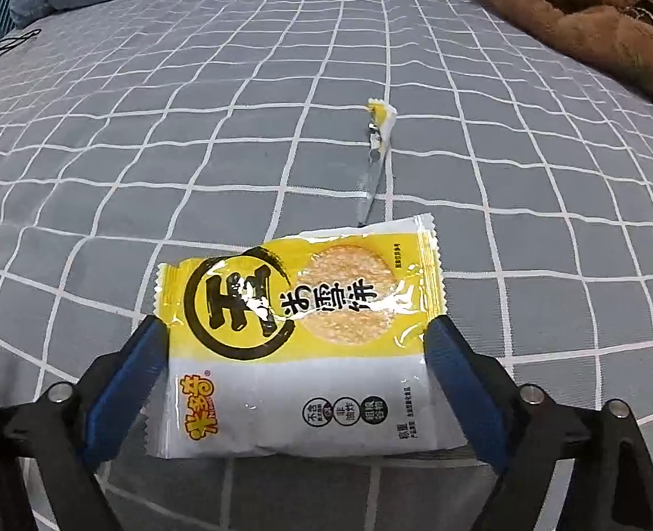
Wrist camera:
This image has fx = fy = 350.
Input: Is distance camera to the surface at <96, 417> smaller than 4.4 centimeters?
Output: No
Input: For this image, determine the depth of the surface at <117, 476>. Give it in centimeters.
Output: 9.8
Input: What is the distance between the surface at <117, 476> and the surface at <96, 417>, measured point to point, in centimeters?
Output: 6.6
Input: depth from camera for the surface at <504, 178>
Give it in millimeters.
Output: 167
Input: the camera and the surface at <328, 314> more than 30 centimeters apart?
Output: No
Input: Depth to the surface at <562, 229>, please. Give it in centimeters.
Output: 14.8
